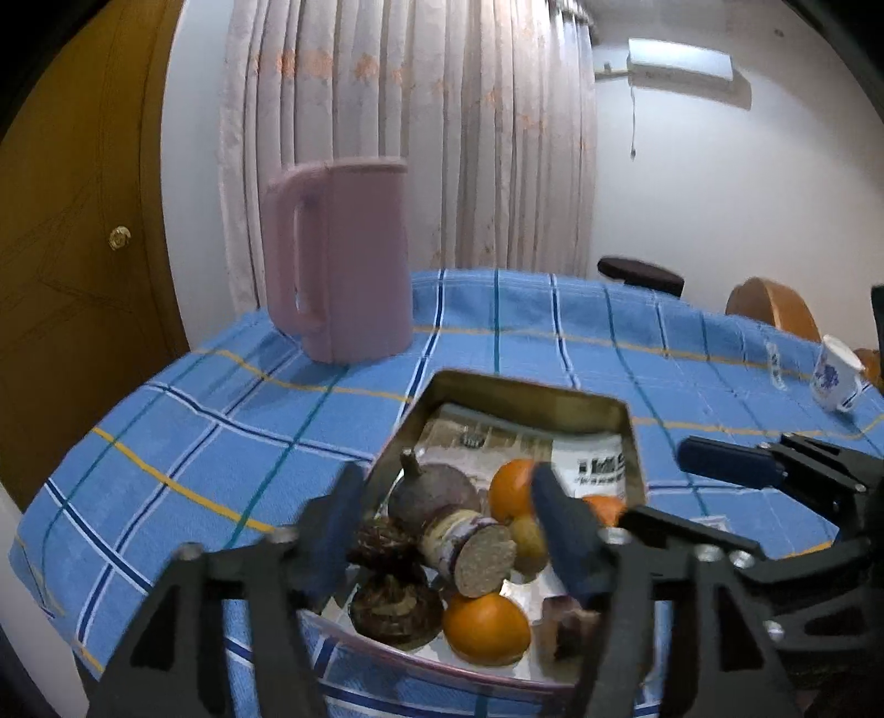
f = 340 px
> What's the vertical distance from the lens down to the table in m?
The camera is at 0.167 meters.
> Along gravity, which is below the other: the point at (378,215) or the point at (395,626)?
It's the point at (395,626).
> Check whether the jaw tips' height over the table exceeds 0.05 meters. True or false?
true
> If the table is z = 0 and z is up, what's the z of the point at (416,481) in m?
It's 0.043 meters up.
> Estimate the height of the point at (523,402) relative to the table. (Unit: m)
Its height is 0.023 meters.
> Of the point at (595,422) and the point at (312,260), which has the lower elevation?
The point at (595,422) is lower.
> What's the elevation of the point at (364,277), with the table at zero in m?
It's 0.090 meters up.
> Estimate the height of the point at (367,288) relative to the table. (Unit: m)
It's 0.079 meters up.
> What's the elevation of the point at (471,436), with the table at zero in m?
Its height is 0.000 meters.
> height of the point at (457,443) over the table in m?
It's 0.000 meters up.
